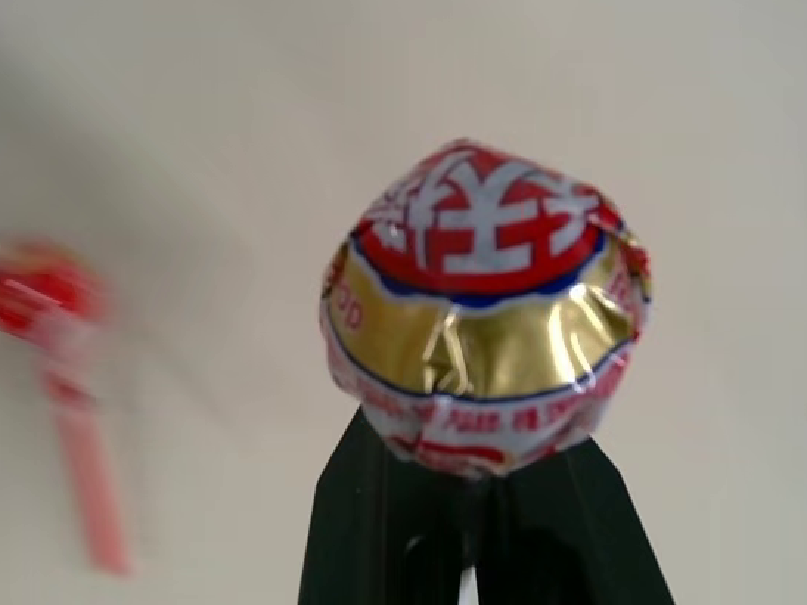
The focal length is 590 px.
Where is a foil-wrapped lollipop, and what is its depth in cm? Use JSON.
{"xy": [487, 289], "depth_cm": 5.7}
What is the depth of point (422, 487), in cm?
6.4
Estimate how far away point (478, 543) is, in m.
0.066
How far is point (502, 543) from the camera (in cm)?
6.5
